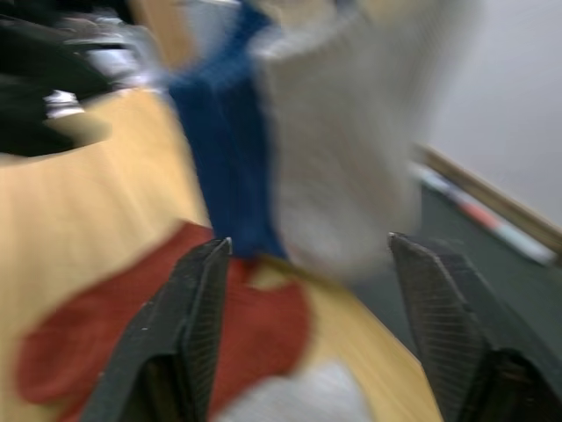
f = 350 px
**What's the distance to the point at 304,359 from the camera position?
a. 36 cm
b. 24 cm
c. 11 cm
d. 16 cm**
b

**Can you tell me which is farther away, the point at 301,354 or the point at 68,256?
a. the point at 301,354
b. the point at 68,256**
b

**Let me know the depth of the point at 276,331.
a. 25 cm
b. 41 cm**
a

